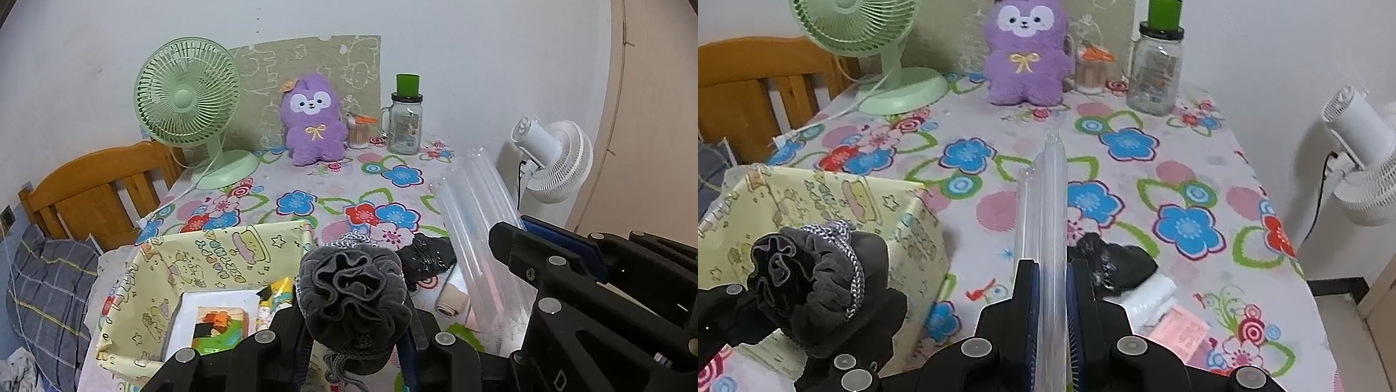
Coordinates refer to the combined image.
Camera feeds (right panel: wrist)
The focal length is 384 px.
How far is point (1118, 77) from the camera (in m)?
0.704
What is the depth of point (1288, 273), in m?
0.332
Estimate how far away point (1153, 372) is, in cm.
6.9
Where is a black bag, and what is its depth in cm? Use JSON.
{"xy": [1118, 263], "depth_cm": 31.3}
